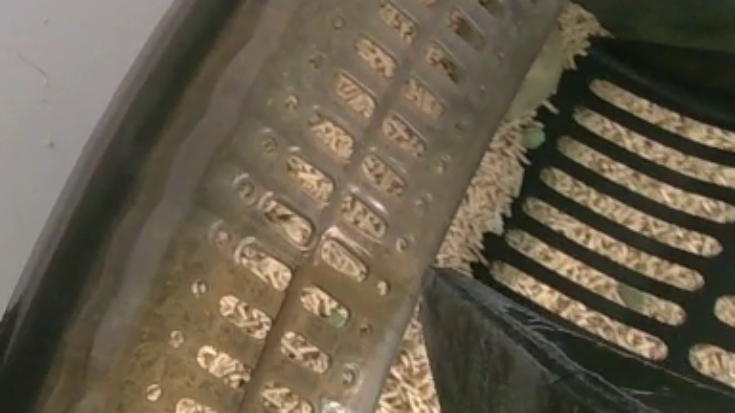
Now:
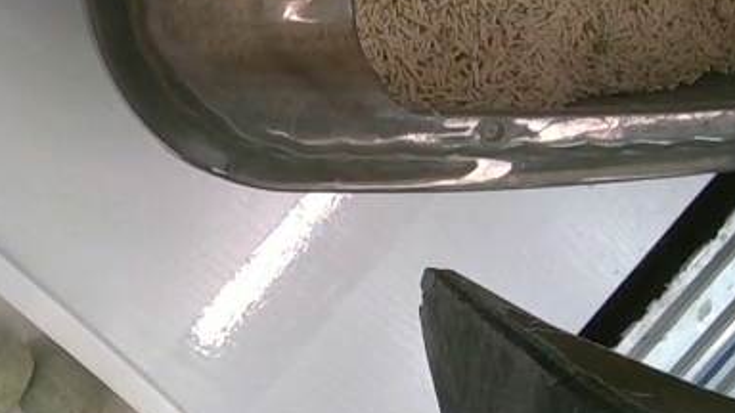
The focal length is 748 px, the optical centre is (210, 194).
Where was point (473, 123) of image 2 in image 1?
out of view
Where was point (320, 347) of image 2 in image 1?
out of view
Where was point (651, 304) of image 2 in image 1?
out of view
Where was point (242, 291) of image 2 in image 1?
out of view
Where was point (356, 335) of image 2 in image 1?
out of view
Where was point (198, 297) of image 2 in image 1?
out of view
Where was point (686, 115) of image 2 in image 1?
out of view
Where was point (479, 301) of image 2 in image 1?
on the gripper
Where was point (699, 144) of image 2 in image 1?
out of view
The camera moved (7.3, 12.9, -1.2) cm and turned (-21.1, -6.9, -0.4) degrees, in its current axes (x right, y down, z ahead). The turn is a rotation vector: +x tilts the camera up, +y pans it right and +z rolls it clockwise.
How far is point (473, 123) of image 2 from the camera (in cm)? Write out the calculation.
In image 1: out of view, so can't triangulate
Estimated depth ≈ 20.8 cm
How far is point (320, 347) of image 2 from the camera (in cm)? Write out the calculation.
In image 1: out of view, so can't triangulate
Estimated depth ≈ 31.7 cm
